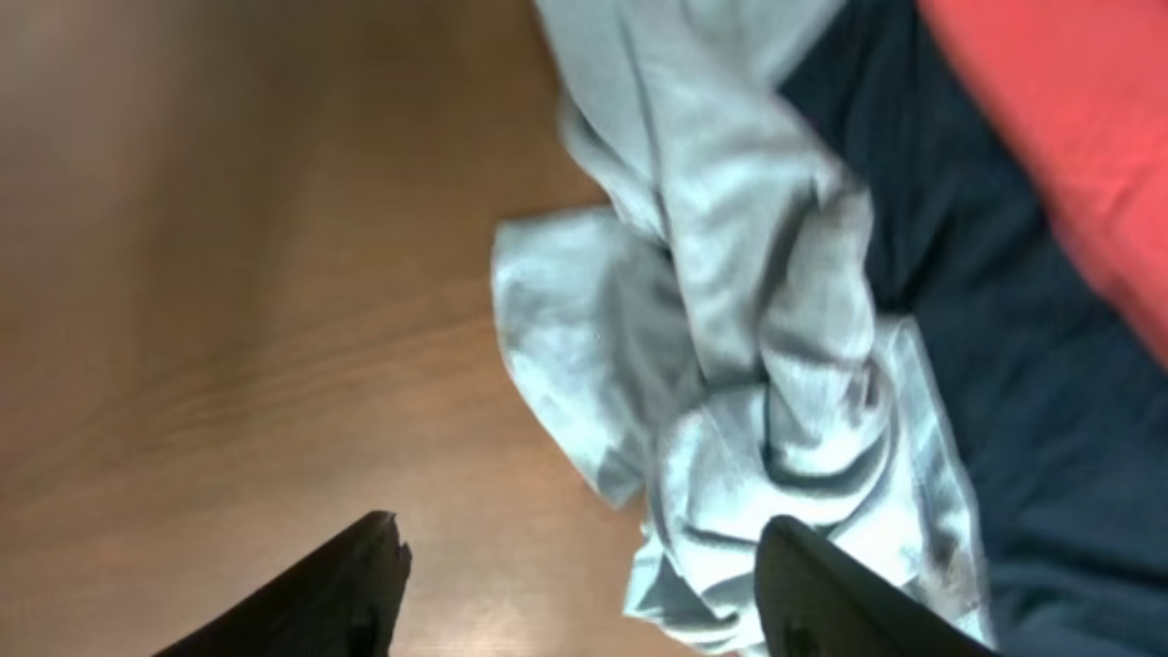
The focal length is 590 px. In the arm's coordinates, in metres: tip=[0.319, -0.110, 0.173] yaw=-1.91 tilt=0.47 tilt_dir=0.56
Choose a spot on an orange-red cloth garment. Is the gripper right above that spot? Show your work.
Orange-red cloth garment: pixel (1061, 61)
Going straight down, the gripper lands at: (698, 397)
Offset right in the picture ≈ 0.098 m
Offset up in the picture ≈ 0.102 m
Picture right, in the arm's axes = (cos(yaw), sin(yaw)) = (cos(-1.91), sin(-1.91)) = (-0.333, -0.943)
Picture up, in the arm's axes = (-sin(yaw), cos(yaw)) = (0.943, -0.333)
Move = offset right × picture right + offset up × picture up = 0.098 × (-0.333, -0.943) + 0.102 × (0.943, -0.333) = (0.064, -0.126) m
Target = tip + move = (0.319, -0.110) + (0.064, -0.126) = (0.383, -0.236) m
Distance to move = √(0.064² + (-0.126)²) = 0.141 m
Lined up (within 0.02 m)? 0.141 ≥ 0.02, so no
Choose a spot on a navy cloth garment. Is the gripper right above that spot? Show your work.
Navy cloth garment: pixel (1052, 384)
Going straight down, the gripper lands at: (698, 397)
Offset right in the picture ≈ 0.109 m
Offset up in the picture ≈ 0.001 m
Picture right, in the arm's axes = (cos(yaw), sin(yaw)) = (cos(-1.91), sin(-1.91)) = (-0.333, -0.943)
Picture up, in the arm's axes = (-sin(yaw), cos(yaw)) = (0.943, -0.333)
Move = offset right × picture right + offset up × picture up = 0.109 × (-0.333, -0.943) + 0.001 × (0.943, -0.333) = (-0.035, -0.103) m
Target = tip + move = (0.319, -0.110) + (-0.035, -0.103) = (0.284, -0.213) m
Distance to move = √((-0.035)² + (-0.103)²) = 0.109 m
Lined up (within 0.02 m)? 0.109 ≥ 0.02, so no
